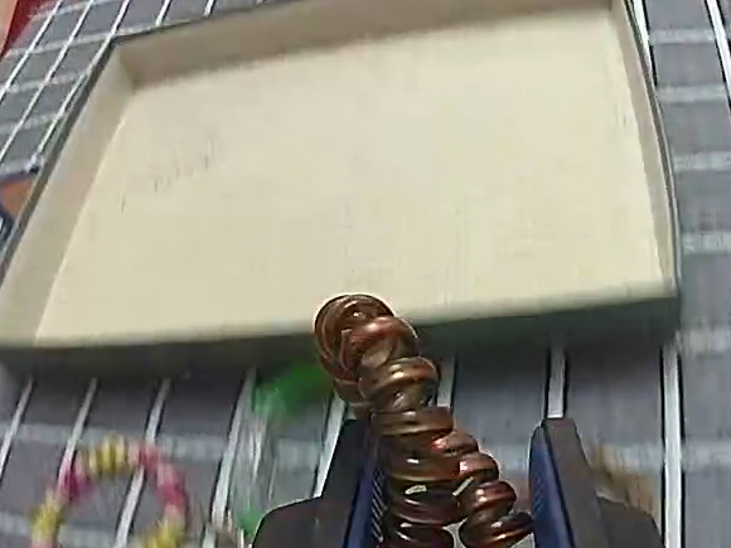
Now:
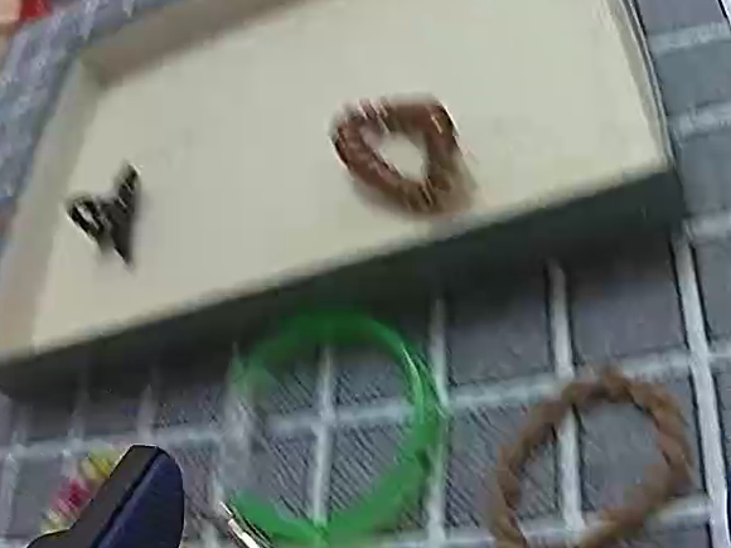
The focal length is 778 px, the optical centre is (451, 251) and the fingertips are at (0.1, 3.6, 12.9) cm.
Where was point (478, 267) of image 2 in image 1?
[488, 341]
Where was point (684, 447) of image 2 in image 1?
[651, 528]
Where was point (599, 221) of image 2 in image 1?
[602, 322]
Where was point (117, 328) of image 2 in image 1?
[143, 338]
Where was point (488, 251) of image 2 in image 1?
[499, 331]
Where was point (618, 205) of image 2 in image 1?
[621, 314]
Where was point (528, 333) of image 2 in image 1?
[525, 406]
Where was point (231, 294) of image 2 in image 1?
[256, 329]
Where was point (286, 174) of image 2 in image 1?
[313, 219]
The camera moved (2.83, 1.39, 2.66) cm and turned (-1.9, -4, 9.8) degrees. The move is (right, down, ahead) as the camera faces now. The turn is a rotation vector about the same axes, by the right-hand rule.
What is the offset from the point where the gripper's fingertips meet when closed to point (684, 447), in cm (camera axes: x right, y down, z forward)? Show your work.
In image 1: (651, 528)
Lens distortion: too large to triangulate
Depth by eye ≈ 19.6 cm
Right of the camera ≈ 6.2 cm
Down from the camera ≈ 5.2 cm
Offset = (right, down, depth) - fingertips = (6.2, 5.2, 19.6) - (0.1, 3.6, 12.9) = (6.1, 1.6, 6.7) cm
Would closing now pinch that exact spot? no
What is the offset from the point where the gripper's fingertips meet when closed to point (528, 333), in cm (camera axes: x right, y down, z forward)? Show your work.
In image 1: (525, 406)
Lens distortion: small
Without the rotation = (525, 406) rotated by (1.9, 4, -9.8) degrees = (603, 361)
Parallax in x = 603 - 528 = 75 px
Pixels from centre = 603 - 451 = 152 px
Depth = (focal length × move right - pixels from centre × move ahead) / parallax = (778 × 2.83 - 152 × 2.66) / 75 = (2201.74 - 404.32) / 75 = 1797.42 / 75 = 24.0 cm
Right of the camera = (x - centre x) × depth / focal length = (528 - 451) × 24.0 / 778 = 2.4 cm
Down from the camera = (y - centre y) × depth / focal length = (333 - 251) × 24.0 / 778 = 2.5 cm
Offset = (right, down, depth) - fingertips = (2.4, 2.5, 24.0) - (0.1, 3.6, 12.9) = (2.3, -1.1, 11.1) cm
Would closing now pinch that exact spot? no
